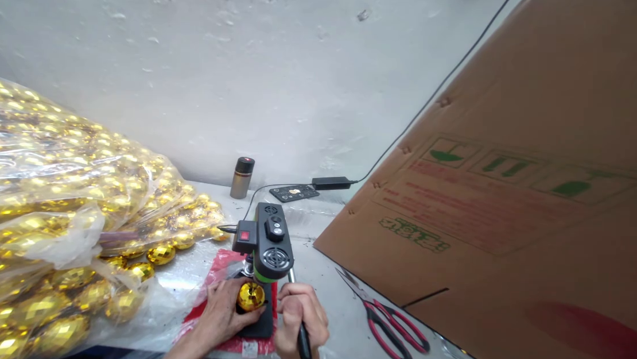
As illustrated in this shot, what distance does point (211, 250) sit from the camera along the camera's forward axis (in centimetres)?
38.6

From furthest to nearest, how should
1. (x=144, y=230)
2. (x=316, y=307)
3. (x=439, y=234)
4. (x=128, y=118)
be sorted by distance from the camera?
(x=128, y=118), (x=439, y=234), (x=144, y=230), (x=316, y=307)

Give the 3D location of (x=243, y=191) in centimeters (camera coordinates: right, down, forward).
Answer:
(-27.4, 6.1, 62.8)

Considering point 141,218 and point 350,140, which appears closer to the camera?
point 141,218

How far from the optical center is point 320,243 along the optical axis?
1.729ft

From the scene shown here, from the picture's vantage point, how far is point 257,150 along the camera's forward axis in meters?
0.656

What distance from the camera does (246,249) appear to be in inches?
9.52

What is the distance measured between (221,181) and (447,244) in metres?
0.724

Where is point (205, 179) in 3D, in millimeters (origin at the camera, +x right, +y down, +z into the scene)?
(-492, -1, 701)

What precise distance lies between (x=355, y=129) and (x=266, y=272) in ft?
2.258

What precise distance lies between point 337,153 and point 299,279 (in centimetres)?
58.4

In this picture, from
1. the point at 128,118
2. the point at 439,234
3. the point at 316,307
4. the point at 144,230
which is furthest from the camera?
the point at 128,118

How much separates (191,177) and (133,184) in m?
0.436

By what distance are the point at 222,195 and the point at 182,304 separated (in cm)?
43.9

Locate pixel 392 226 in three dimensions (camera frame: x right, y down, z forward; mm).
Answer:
(143, 130, 435)

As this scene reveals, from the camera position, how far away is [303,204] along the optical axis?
54.4cm

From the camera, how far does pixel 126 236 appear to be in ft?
0.685

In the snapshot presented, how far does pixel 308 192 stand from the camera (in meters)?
0.587

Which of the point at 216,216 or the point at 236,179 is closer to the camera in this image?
the point at 216,216

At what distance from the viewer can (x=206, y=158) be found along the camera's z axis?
2.077 ft

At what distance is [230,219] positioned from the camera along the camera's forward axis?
449 millimetres

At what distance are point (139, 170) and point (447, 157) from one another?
2.074 ft

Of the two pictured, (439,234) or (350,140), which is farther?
(350,140)
